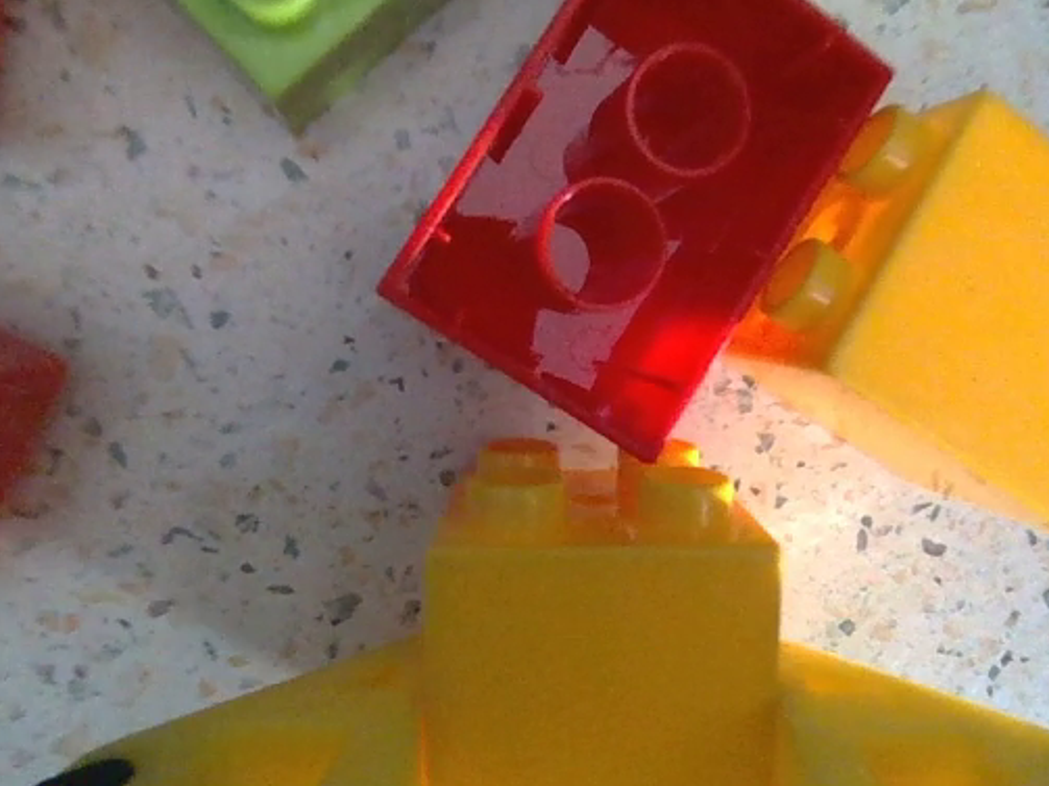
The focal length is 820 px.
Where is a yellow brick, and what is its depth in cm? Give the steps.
Position in the image: (599, 659)
Opposite edges: (424, 662), (774, 662)
Apparent size = 774 - 424 = 350 px
Physical size ≈ 3.2 cm
Depth = focal length * physical size / apparent size = 820 * 3.2 / 350 = 7.5 cm
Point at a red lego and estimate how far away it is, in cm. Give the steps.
Position in the image: (618, 215)
Opposite edges: (514, 83), (777, 256)
Apparent size = sqrt((777 - 514)^2 + (256 - 83)^2) = 315 px
Physical size ≈ 3.1 cm
Depth = focal length * physical size / apparent size = 820 * 3.1 / 315 = 8.1 cm
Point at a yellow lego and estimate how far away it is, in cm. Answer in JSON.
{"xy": [974, 311], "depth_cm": 7.8}
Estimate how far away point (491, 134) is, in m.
0.075
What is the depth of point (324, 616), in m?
0.099
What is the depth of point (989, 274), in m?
0.078
